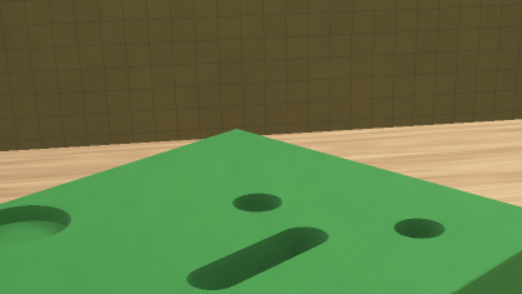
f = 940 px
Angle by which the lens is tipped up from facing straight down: 72°
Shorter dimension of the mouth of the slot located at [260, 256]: 18mm
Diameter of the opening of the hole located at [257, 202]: 20mm
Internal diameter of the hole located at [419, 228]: 19mm
